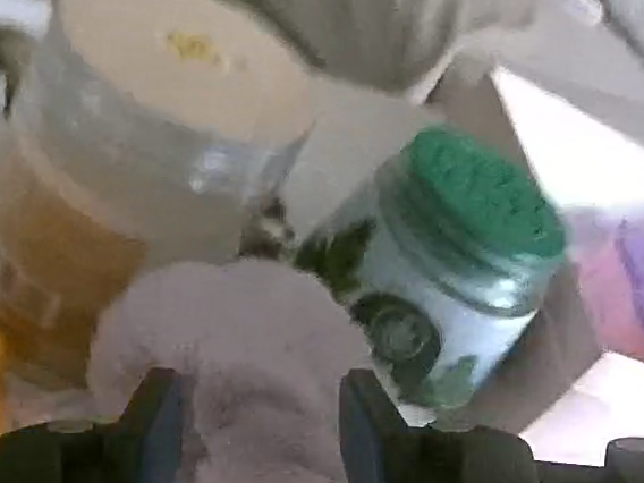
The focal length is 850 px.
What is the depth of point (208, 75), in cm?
20.5
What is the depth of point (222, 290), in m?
0.193
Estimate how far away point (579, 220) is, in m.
0.467
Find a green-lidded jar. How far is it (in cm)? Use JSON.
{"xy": [447, 251], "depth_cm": 25.9}
